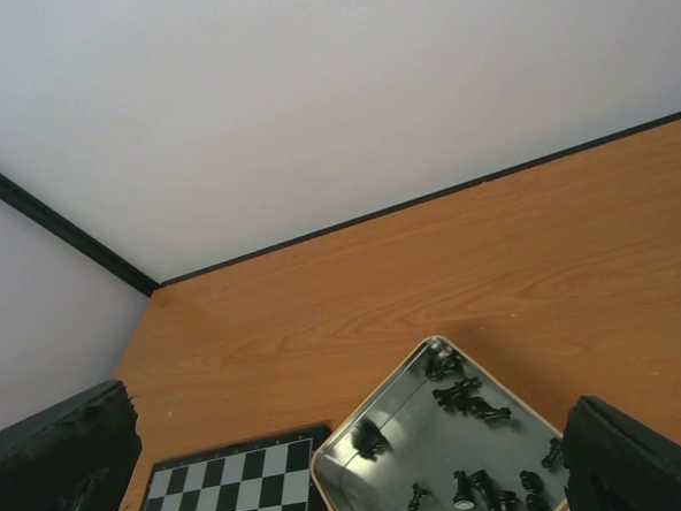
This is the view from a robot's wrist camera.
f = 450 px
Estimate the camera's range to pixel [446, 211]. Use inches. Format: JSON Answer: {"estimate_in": 24.5}
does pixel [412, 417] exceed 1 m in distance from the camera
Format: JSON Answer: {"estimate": false}
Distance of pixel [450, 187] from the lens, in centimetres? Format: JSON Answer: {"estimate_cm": 67.4}
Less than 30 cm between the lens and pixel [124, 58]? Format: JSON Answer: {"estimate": false}
